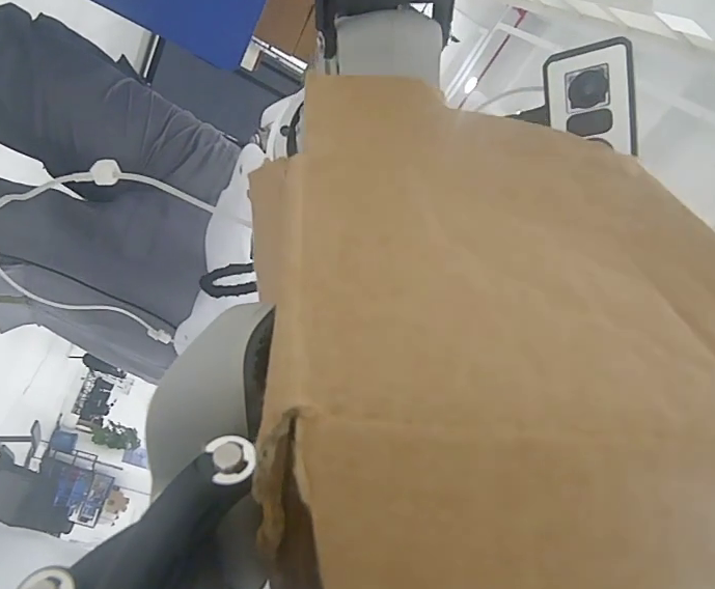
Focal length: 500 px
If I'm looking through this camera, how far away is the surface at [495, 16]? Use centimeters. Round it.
Approximately 754 cm.
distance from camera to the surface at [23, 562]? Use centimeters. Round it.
Roughly 32 cm.
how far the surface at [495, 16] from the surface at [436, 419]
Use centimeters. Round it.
Somewhere around 862 cm.
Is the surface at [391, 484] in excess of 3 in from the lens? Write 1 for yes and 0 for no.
0
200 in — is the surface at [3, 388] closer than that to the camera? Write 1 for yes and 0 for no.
1
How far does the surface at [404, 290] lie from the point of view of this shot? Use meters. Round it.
Around 0.09 m.
